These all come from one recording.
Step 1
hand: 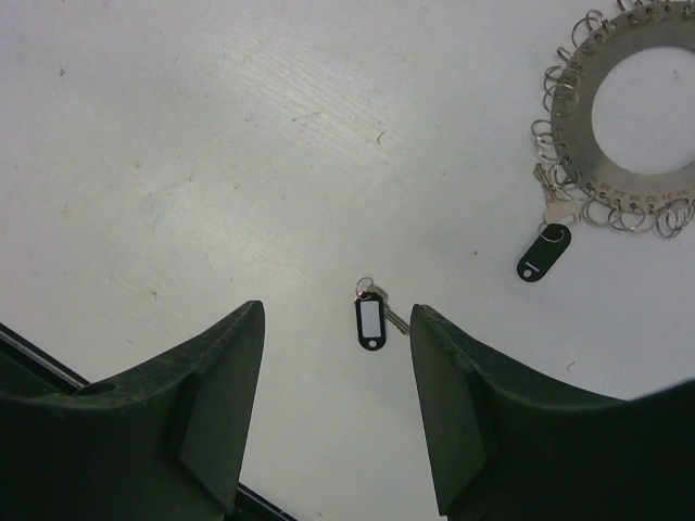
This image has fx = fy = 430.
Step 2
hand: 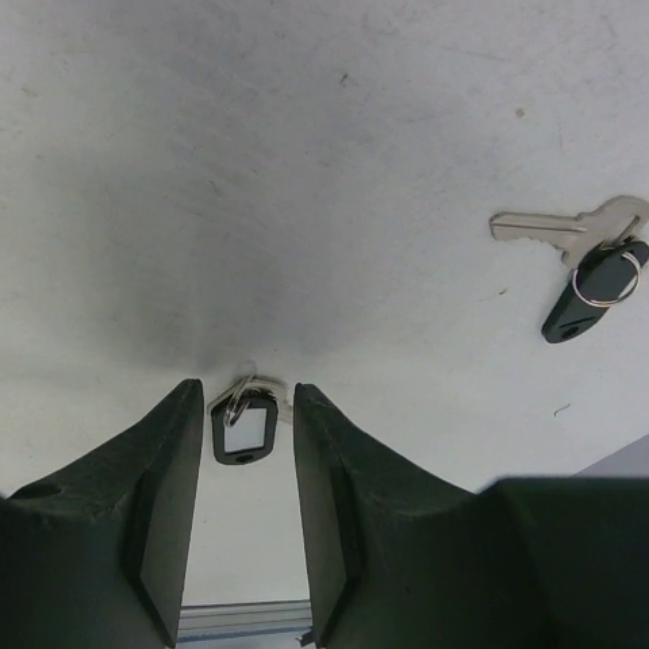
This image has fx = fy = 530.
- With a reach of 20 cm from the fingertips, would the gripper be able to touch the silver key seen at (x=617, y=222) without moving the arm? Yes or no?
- Yes.
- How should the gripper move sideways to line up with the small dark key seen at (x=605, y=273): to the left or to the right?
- Right.
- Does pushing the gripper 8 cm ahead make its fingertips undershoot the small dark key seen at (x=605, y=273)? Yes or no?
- No.
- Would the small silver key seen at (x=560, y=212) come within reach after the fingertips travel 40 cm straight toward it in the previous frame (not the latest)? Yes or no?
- Yes.
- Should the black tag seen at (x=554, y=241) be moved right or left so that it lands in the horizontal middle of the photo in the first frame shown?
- Left.
